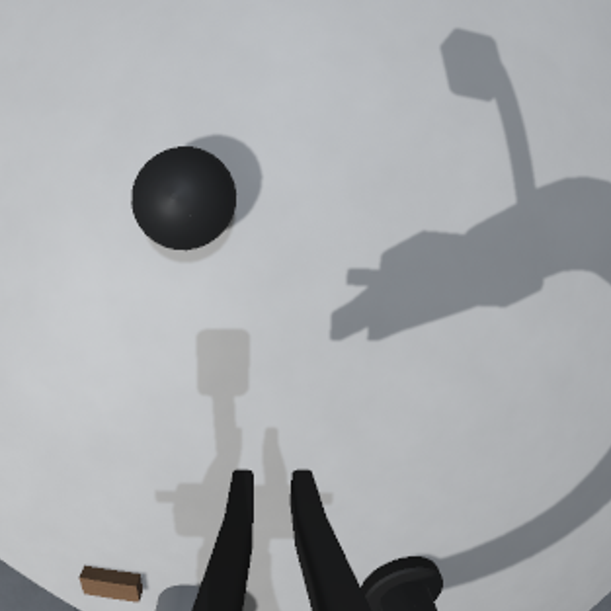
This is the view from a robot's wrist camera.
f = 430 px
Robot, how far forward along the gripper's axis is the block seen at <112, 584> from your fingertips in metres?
Something like 0.127 m.
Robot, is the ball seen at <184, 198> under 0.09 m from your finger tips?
Nope
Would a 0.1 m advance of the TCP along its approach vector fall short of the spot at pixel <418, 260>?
Yep
